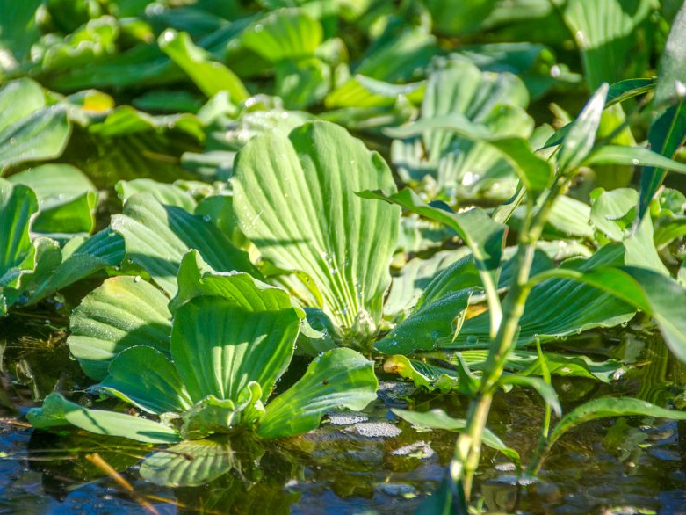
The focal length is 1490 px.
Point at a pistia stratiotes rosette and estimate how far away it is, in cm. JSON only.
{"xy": [222, 373], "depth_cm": 70.2}
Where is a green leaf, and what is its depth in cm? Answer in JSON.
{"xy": [321, 217], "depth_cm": 80.1}
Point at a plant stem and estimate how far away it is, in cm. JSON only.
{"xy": [500, 346], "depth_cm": 61.3}
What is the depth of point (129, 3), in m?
1.230
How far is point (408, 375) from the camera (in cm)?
73.7
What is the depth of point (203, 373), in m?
0.702
